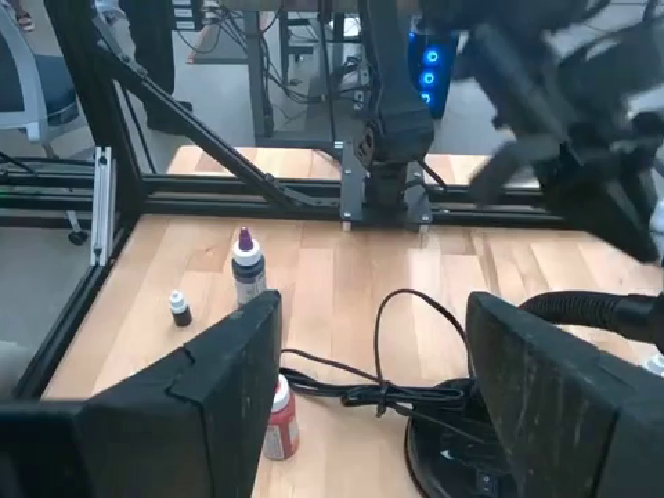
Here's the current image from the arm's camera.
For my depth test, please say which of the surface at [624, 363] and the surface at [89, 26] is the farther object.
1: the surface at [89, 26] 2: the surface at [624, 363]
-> 1
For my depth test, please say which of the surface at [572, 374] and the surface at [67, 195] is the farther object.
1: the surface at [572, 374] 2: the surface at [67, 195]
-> 2
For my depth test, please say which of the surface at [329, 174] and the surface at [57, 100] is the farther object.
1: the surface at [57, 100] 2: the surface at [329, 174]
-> 1
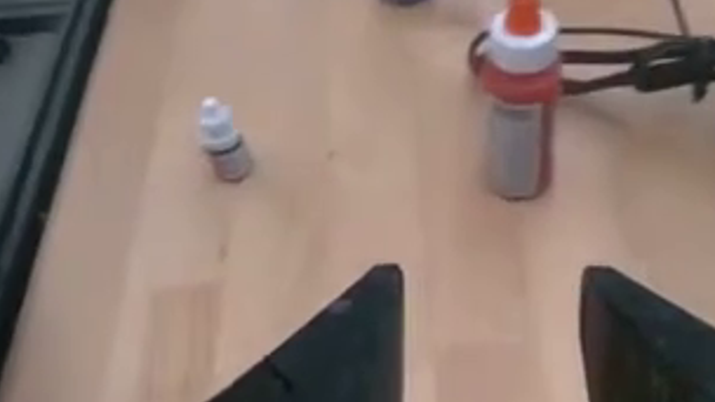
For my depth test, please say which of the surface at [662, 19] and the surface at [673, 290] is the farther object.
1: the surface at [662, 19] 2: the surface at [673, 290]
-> 1
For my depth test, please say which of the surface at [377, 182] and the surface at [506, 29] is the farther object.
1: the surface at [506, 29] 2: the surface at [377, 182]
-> 2
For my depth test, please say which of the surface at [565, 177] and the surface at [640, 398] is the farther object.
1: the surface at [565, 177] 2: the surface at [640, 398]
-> 1
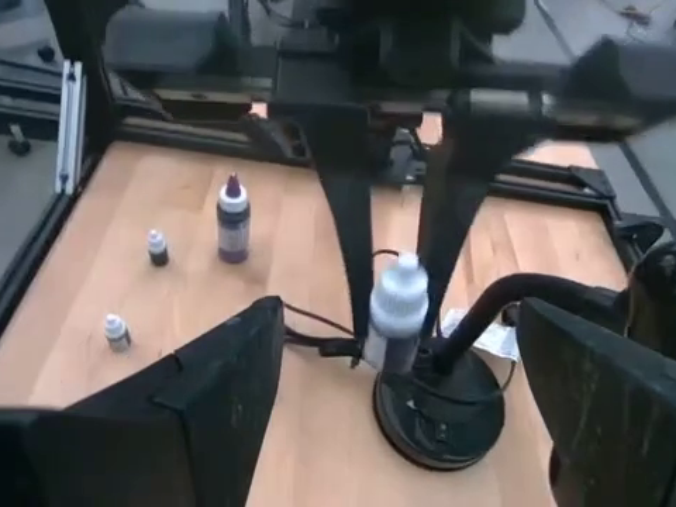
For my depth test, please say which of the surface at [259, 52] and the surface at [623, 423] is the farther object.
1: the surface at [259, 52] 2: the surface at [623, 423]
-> 1
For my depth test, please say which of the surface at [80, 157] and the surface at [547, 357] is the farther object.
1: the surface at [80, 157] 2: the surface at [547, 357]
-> 1
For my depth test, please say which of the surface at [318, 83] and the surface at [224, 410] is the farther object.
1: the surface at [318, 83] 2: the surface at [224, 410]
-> 1
